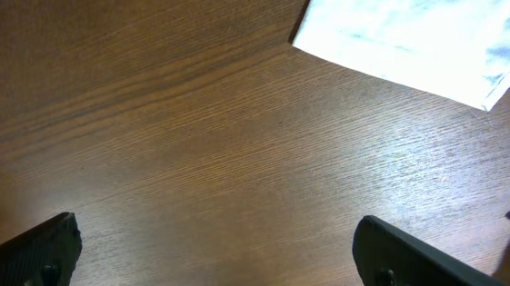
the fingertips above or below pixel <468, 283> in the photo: Above.
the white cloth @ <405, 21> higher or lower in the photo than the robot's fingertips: Higher.
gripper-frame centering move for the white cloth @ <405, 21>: Right by 148 millimeters, up by 48 millimeters.
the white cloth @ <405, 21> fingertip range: 231 millimeters.
